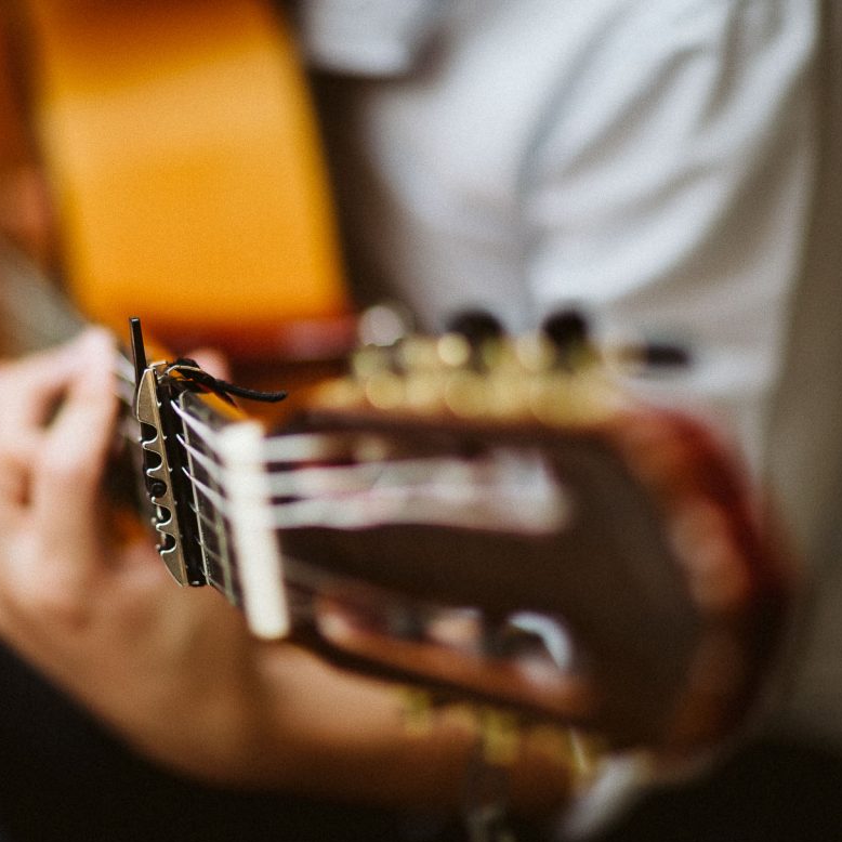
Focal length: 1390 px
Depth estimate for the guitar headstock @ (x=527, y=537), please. 33.2cm
